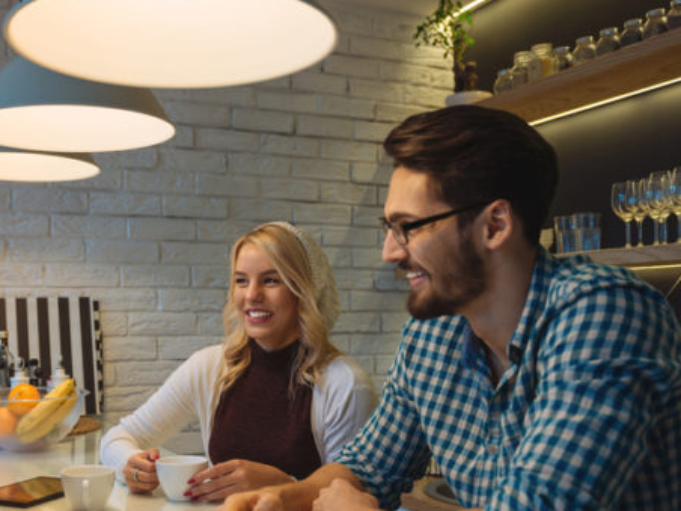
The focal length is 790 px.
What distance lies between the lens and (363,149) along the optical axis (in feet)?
12.3

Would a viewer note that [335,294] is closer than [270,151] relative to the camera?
Yes

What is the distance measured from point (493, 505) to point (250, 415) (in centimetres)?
115

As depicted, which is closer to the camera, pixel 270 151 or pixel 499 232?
pixel 499 232

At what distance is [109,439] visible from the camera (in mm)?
1790

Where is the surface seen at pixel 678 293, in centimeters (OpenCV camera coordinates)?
(112, 13, 275)

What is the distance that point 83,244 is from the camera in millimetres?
3109

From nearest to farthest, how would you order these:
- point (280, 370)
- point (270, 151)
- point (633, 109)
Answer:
point (280, 370), point (633, 109), point (270, 151)

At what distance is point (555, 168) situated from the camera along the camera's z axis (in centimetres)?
141

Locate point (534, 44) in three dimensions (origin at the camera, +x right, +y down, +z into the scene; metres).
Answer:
(0.79, -0.87, 3.41)

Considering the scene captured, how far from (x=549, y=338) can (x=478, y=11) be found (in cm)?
291

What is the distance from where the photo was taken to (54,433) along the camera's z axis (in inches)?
76.1

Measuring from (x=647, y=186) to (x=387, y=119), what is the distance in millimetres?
1548

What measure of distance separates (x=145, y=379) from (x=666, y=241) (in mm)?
2009

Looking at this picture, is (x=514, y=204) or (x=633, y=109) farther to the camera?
(x=633, y=109)

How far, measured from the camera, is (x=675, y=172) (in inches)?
94.7

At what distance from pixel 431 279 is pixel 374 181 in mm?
2471

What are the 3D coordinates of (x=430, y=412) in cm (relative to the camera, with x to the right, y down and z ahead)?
(15, 27, 138)

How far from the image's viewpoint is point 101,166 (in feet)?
10.4

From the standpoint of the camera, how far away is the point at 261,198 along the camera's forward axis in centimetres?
349

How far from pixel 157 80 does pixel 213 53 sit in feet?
0.31

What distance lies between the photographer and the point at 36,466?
5.57 feet

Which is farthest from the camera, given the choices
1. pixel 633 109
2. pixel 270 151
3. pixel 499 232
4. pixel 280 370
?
pixel 270 151
